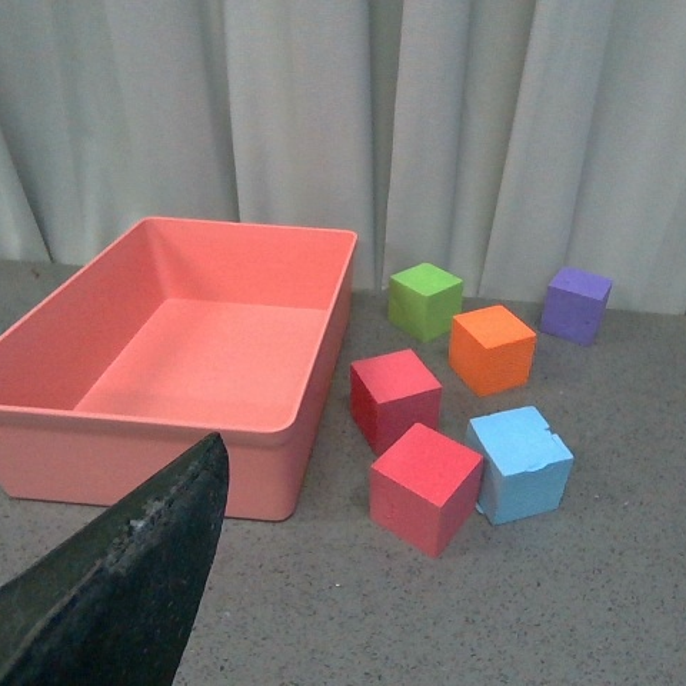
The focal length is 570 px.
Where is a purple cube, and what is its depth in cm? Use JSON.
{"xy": [576, 293], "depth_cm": 62.8}
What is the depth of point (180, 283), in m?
0.667
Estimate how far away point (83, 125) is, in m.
0.673
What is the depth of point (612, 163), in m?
0.635
